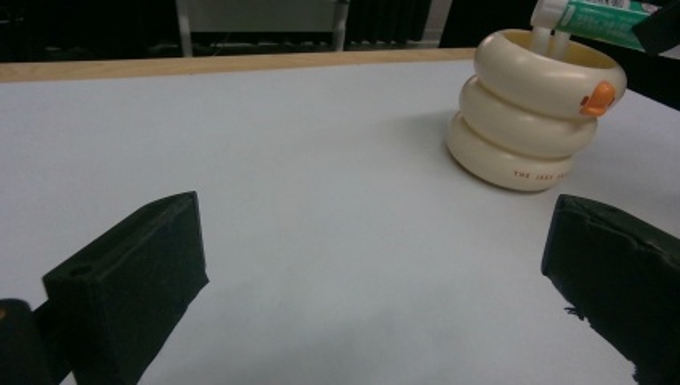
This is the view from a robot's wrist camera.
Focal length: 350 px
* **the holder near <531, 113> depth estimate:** 24 centimeters
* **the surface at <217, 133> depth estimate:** 28 centimeters
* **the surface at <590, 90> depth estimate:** 22 centimeters
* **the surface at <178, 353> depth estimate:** 15 centimeters
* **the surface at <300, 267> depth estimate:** 19 centimeters
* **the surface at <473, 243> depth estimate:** 23 centimeters
